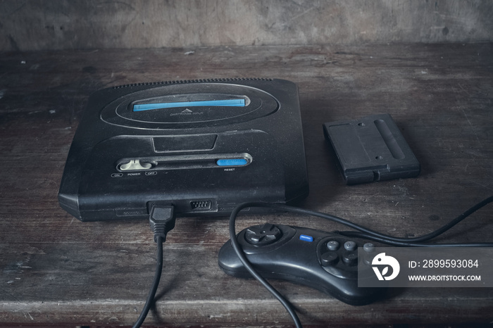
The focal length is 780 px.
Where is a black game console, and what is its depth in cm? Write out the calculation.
Position in the image: (185, 148)
Endpoints: (65, 167), (301, 131)
Size in the image = √((301 − 65)² + (167 − 131)²) = 239 px
Real size ≈ 23.0 cm
Depth = focal length × real size ÷ size in the image = 780 × 23.0 ÷ 239 = 75.1 cm
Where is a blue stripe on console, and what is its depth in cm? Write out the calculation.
Position in the image: (191, 105)
Endpoints: (133, 108), (244, 102)
Size in the image = √((244 − 133)² + (108 − 102)²) = 111 px
Real size ≈ 11.9 cm
Depth = focal length × real size ÷ size in the image = 780 × 11.9 ÷ 111 = 83.6 cm
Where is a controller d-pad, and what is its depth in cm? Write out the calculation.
Position in the image: (263, 234)
Endpoints: (245, 236), (282, 232)
Size in the image = √((282 − 245)² + (236 − 232)²) = 37 px
Real size ≈ 3.1 cm
Depth = focal length × real size ÷ size in the image = 780 × 3.1 ÷ 37 = 65.4 cm
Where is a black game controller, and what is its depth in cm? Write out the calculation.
Position in the image: (303, 260)
Endpoints: (224, 244), (383, 288)
Size in the image = √((383 − 224)² + (288 − 244)²) = 165 px
Real size ≈ 13.5 cm
Depth = focal length × real size ÷ size in the image = 780 × 13.5 ÷ 165 = 63.8 cm
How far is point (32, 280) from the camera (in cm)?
66.9
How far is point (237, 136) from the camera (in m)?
0.770
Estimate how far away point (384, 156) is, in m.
0.769
